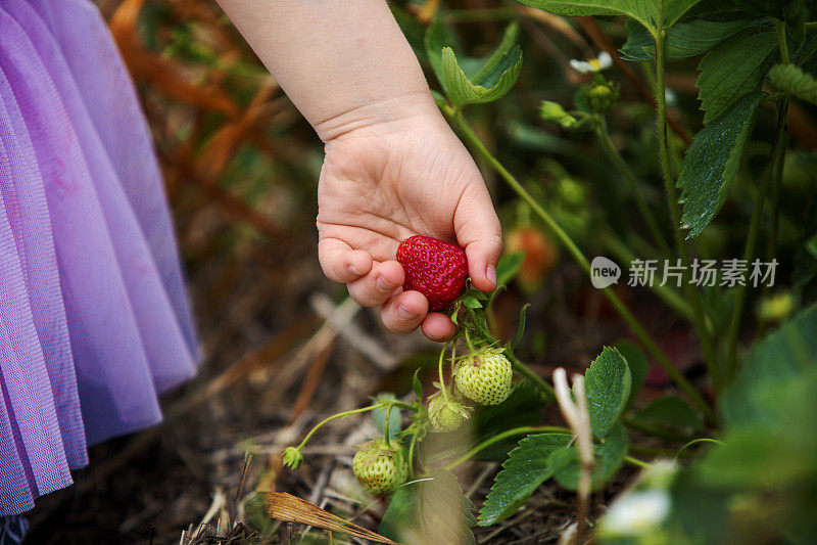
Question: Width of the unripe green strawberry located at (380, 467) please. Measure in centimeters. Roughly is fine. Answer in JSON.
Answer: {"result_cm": 2}

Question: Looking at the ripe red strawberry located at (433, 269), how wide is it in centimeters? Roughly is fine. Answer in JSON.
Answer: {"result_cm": 3}

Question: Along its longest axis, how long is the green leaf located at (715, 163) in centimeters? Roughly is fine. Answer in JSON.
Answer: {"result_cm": 6}

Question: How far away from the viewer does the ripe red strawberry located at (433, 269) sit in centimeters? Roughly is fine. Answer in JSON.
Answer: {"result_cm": 34}

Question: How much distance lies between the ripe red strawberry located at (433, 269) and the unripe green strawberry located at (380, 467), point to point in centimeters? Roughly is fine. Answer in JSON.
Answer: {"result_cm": 8}

